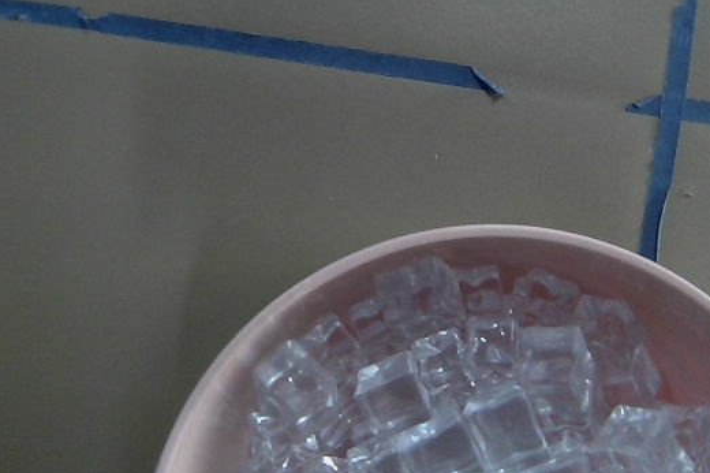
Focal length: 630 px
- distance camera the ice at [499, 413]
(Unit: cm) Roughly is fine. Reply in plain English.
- The ice at [499, 413] sits 21 cm from the camera.
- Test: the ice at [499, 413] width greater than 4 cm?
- No.
